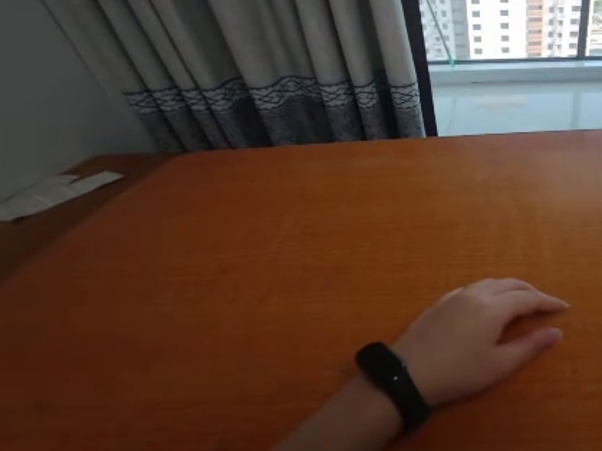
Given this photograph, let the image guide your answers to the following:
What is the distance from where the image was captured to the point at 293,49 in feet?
3.43

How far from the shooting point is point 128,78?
4.102 ft

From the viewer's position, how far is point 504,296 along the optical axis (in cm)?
33.5

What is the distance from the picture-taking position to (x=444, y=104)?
280.3 centimetres

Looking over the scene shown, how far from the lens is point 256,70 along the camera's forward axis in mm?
1095

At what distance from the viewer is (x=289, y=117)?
1.23 m

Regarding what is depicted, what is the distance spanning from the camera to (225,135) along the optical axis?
1.29 m

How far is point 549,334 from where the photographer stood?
0.34 meters
